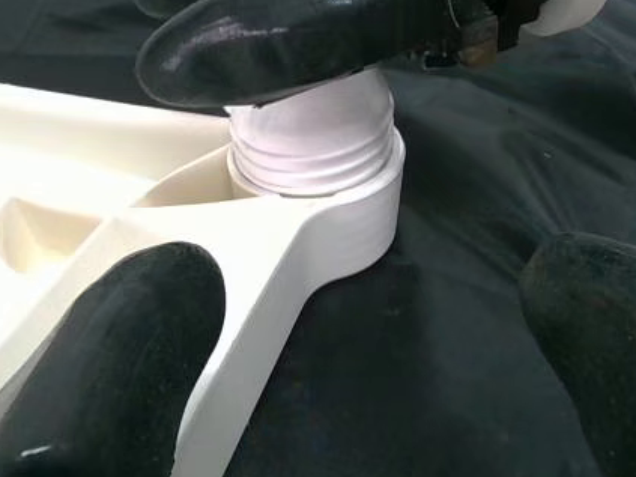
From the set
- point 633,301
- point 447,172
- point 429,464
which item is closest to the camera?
point 633,301

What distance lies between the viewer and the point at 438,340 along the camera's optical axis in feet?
0.59

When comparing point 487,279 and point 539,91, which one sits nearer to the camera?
point 487,279

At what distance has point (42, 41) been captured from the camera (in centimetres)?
32.1

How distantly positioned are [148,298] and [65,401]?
0.02 meters

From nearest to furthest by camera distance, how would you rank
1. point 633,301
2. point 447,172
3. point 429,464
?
point 633,301 < point 429,464 < point 447,172

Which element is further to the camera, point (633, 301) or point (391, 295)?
point (391, 295)

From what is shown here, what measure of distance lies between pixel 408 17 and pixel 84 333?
0.285 ft

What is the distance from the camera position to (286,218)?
169mm

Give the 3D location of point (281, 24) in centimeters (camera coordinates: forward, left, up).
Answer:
(11.4, 0.7, 4.0)

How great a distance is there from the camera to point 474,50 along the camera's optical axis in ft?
0.43

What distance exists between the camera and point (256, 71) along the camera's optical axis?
0.12m

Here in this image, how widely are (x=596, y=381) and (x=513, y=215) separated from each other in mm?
147

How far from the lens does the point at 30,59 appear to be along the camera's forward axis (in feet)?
1.01

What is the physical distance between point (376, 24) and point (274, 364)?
9.8 cm

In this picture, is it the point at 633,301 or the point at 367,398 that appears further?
the point at 367,398

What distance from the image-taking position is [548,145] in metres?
0.25

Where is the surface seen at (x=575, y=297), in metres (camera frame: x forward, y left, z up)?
(0.085, -0.036, -0.008)

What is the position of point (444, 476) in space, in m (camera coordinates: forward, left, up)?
(0.150, -0.031, -0.058)

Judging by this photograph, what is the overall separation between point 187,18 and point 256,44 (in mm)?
16

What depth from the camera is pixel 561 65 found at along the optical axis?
29.6 centimetres

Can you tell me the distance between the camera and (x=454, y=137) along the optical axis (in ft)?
0.83

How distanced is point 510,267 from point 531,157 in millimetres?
64
